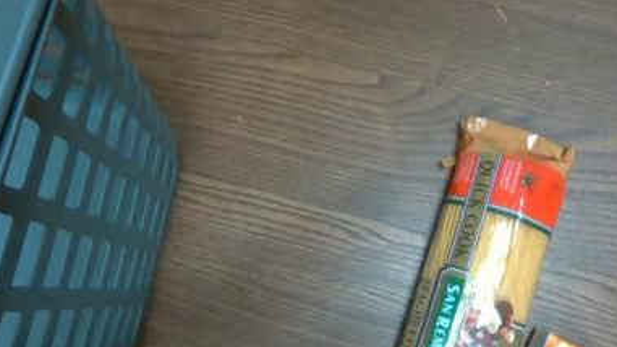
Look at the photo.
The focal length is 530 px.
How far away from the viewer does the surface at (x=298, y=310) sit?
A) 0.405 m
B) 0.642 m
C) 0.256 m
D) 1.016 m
A
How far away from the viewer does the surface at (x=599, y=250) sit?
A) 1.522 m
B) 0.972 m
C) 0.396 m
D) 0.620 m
C
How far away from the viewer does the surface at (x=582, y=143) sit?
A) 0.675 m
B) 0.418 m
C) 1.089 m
B
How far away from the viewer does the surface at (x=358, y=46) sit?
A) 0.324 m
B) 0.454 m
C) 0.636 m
B
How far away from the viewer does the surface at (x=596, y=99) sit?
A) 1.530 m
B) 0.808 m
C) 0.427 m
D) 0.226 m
C
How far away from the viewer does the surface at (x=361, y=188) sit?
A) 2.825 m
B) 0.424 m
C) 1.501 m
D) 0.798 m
B
